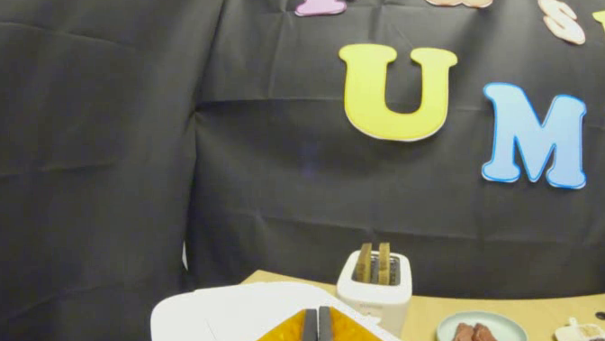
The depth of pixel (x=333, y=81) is 89 cm.
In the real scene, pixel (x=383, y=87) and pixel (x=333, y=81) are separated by 16 cm, point to point.
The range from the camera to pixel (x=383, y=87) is 82 cm.
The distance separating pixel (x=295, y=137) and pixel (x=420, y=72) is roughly 47 cm.
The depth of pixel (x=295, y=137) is 92 cm.
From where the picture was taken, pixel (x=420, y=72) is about 79 cm away.
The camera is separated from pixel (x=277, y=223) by 92 cm.
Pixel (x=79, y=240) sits 65 cm from the camera.
